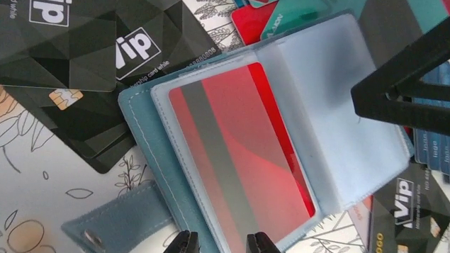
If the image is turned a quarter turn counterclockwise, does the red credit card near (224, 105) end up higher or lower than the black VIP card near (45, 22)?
Higher

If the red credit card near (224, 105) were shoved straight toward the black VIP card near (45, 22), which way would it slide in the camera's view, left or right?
Left

